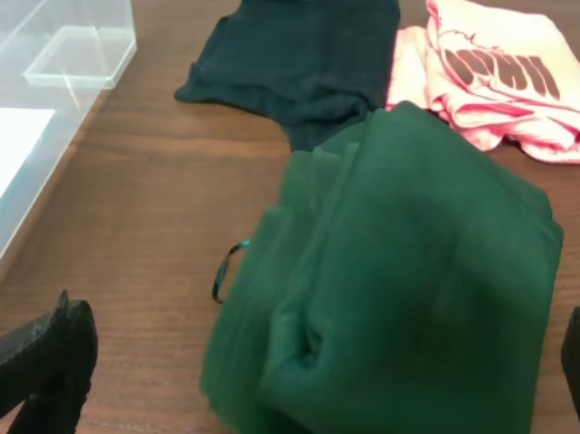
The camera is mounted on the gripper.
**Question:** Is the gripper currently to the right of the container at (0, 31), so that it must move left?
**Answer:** yes

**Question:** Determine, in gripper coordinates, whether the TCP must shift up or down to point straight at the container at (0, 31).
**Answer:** In the gripper frame, the vertical direction toward the container at (0, 31) is up.

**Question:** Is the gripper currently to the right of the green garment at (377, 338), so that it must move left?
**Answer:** no

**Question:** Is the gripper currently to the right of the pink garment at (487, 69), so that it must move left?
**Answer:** no

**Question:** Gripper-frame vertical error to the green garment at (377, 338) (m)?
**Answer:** For the arm to point straight at the green garment at (377, 338), its up/down shift in the gripper frame is 0.054m down.

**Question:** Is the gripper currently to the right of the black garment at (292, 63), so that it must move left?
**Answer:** yes

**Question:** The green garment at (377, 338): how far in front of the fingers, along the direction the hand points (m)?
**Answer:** Ignoring sideways offset, the green garment at (377, 338) is ahead of the fingertips along the gripper's axis by 0.057m.

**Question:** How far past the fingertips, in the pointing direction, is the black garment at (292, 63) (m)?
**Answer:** Counting only the direction the gripper points, the black garment at (292, 63) is ahead of the jaw tips by 0.293m.

